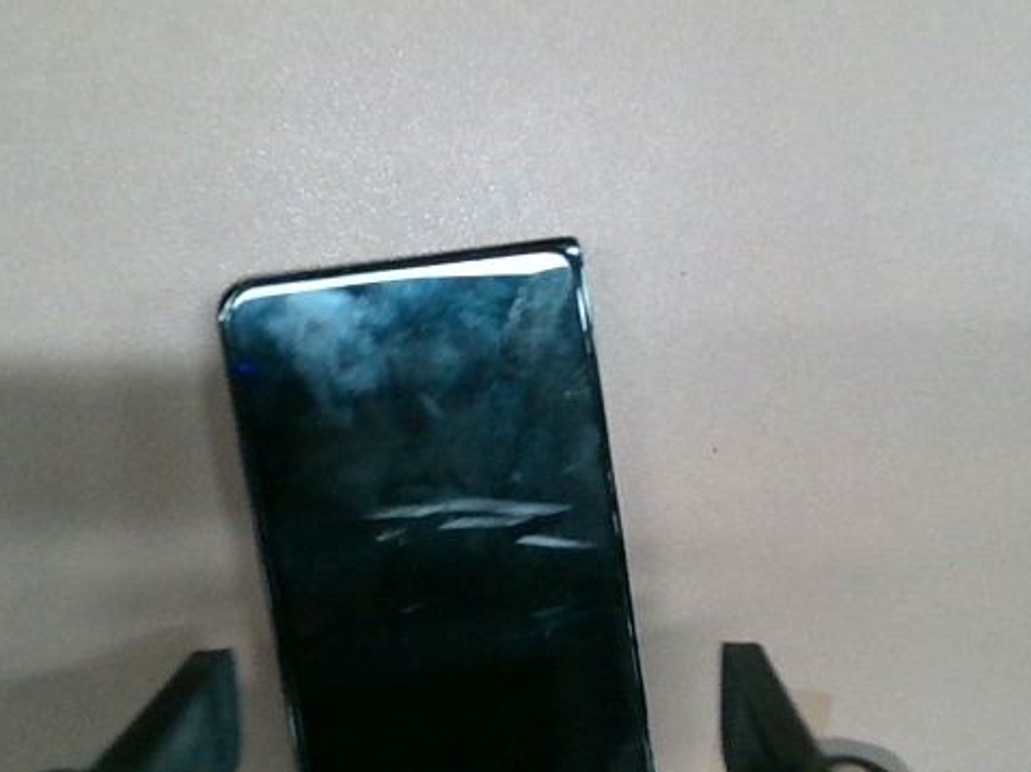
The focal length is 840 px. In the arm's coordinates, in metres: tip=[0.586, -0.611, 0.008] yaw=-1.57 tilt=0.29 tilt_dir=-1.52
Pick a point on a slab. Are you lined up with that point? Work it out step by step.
Slab: pixel (443, 535)
Going straight down, the gripper lands at: (478, 655)
Gap right in the image: about -0.006 m
Gap up in the image: about 0.025 m
Image right, in the arm's axes = (cos(yaw), sin(yaw)) = (cos(-1.57), sin(-1.57)) = (0.001, -1.000)
Image up, in the arm's axes = (-sin(yaw), cos(yaw)) = (1.000, 0.001)
Move = gap right * image right + gap up * image up = -0.006 * (0.001, -1.000) + 0.025 * (1.000, 0.001) = (0.025, 0.006) m
Goal = tip + move = (0.586, -0.611) + (0.025, 0.006) = (0.611, -0.605) m
Distance to move = sqrt(0.025^2 + 0.006^2) = 0.026 m
Lined up (within 0.02 m)? 0.026 >= 0.02, so no
